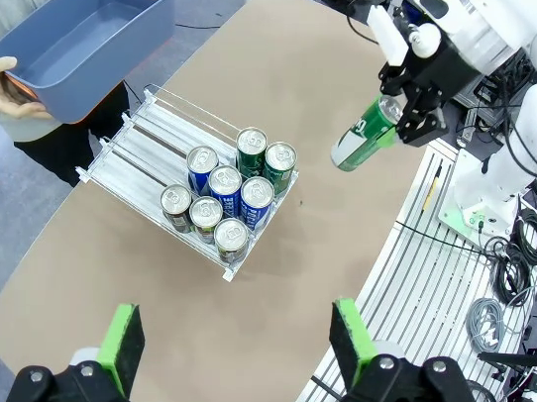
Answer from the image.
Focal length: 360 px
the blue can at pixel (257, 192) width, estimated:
0.04 meters
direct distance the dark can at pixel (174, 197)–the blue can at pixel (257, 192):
0.13 meters
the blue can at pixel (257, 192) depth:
0.54 meters
